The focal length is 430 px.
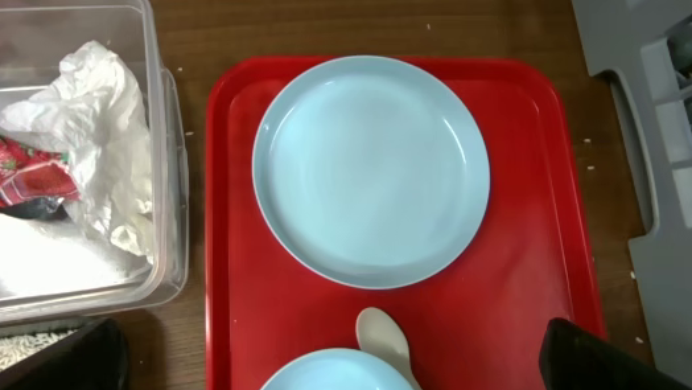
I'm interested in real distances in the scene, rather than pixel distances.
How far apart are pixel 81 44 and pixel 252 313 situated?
22.3 cm

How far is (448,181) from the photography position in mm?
353

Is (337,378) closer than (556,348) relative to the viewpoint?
No

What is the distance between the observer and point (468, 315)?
1.102ft

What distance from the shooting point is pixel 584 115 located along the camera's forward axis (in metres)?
0.393

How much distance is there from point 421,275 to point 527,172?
13.6cm

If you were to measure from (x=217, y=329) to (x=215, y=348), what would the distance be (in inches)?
0.48

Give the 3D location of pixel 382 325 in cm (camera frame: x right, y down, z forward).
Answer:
(2.6, 9.5, 31.5)

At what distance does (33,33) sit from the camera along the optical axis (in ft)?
0.885

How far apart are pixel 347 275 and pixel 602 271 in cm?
21.9

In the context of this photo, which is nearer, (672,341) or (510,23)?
(672,341)

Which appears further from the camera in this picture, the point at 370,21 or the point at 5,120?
the point at 370,21

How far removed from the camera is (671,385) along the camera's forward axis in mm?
66

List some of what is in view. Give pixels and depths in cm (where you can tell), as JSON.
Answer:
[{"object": "plate", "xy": [370, 167], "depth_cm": 34.7}, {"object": "clear tub", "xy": [171, 148]}, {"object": "napkin", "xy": [98, 122], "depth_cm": 25.7}]

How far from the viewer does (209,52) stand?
35.3 cm

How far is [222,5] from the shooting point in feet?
1.196

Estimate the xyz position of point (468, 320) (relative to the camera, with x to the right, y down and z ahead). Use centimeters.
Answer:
(9.5, 9.7, 33.5)

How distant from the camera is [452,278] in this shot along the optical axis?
1.116 ft
